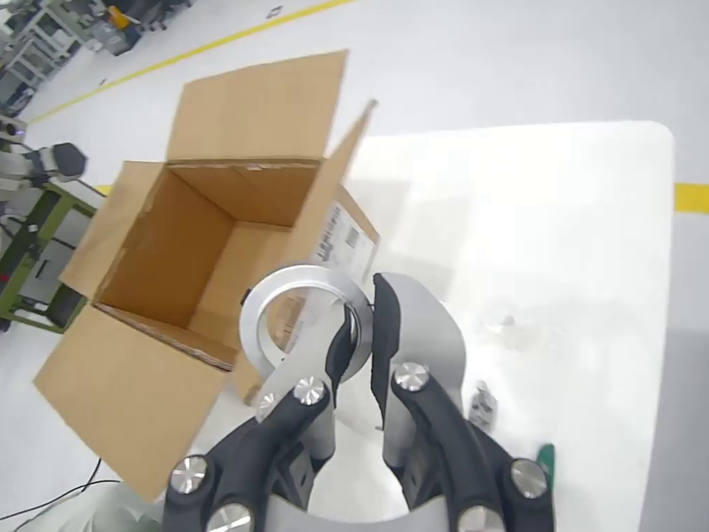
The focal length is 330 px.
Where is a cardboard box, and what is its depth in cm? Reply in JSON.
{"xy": [246, 196], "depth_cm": 49.4}
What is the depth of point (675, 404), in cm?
72.1
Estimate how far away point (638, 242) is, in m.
0.345
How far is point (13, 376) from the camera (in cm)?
182.9
